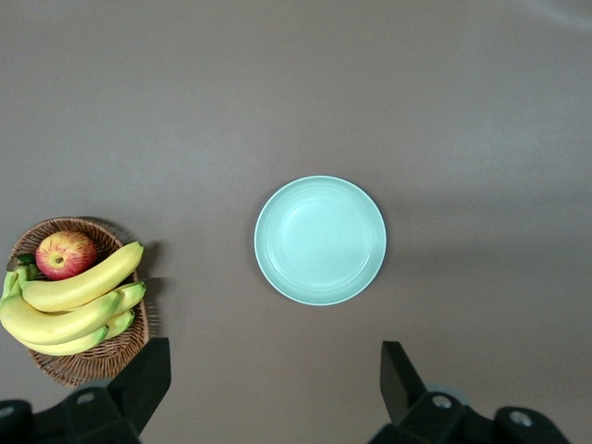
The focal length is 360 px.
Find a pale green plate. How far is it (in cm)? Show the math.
Position in the image: (319, 230)
Endpoints: (254, 240), (386, 240)
Apparent span = 386 - 254 = 132 px
Physical span ≈ 19.8 cm
Distance = focal length × physical span / apparent span = 360 × 19.8 / 132 = 54.0 cm
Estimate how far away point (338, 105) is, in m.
0.54
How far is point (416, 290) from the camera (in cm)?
57.1
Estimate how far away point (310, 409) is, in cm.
59.7
